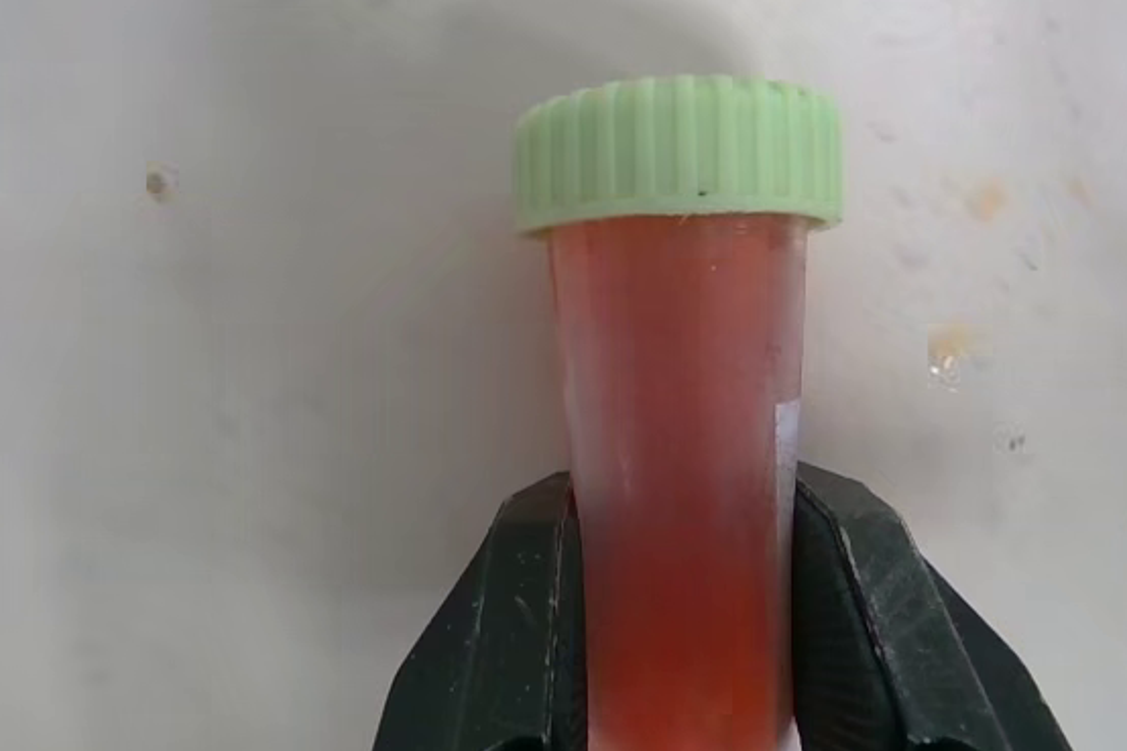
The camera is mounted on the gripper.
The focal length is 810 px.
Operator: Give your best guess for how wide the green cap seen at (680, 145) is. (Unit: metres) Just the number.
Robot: 0.011
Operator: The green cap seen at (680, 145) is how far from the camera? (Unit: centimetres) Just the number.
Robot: 6.9
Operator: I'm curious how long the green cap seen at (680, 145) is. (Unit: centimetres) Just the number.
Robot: 3.1
